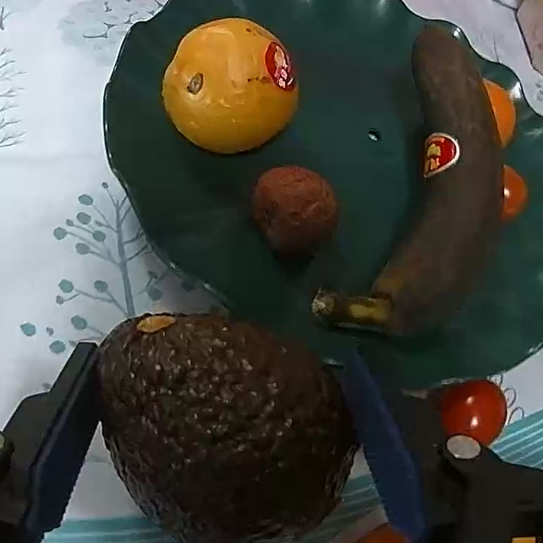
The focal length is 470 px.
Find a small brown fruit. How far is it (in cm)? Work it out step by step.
Position in the image: (293, 211)
Opposite edges: (270, 169), (319, 247)
Span in the image = sqrt((319 - 270)^2 + (247 - 169)^2) = 92 px
True span: about 3.3 cm
Depth = focal length * true span / span in the image = 470 * 3.3 / 92 = 16.9 cm
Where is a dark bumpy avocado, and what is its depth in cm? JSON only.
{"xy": [223, 427], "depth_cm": 8.7}
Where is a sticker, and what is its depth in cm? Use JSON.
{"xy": [279, 65], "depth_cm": 16.5}
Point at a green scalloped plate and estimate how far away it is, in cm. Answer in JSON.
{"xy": [375, 24], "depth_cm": 25.8}
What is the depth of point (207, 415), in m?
0.089
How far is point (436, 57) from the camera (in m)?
0.181
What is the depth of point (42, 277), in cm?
16.3
